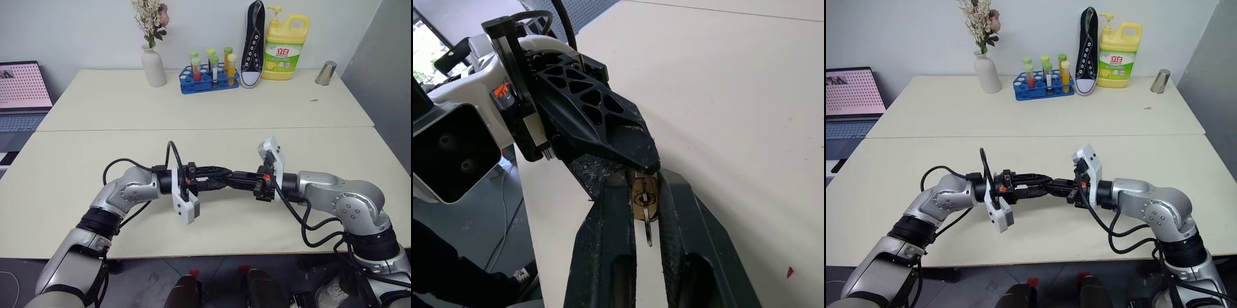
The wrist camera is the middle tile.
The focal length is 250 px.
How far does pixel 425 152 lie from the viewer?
0.12 m

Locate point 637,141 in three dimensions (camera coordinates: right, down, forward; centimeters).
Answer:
(0.8, -0.5, 9.2)

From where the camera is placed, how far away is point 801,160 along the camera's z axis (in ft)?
0.56

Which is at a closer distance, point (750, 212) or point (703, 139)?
point (750, 212)

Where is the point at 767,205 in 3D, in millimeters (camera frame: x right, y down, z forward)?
(101, 34, 167)

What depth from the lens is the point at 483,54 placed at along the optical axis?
183mm

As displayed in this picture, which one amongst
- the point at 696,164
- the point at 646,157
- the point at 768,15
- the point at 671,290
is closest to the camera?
the point at 671,290

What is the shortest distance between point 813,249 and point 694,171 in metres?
0.09

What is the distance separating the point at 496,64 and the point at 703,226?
0.451ft

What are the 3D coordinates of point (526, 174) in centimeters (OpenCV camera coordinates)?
(-11.8, 2.7, 33.5)

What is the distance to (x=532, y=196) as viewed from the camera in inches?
11.77

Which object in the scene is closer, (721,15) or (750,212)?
(750,212)

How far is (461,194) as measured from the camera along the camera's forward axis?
0.13 meters

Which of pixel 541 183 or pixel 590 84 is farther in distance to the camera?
pixel 541 183

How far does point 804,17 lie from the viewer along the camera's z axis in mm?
253

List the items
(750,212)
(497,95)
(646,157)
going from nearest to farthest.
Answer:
(646,157) < (497,95) < (750,212)

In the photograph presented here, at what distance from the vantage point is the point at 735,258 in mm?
61

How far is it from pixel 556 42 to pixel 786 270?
7.33 inches

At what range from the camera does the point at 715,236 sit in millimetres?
64

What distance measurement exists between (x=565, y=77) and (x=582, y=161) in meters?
0.04

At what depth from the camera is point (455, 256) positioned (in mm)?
928
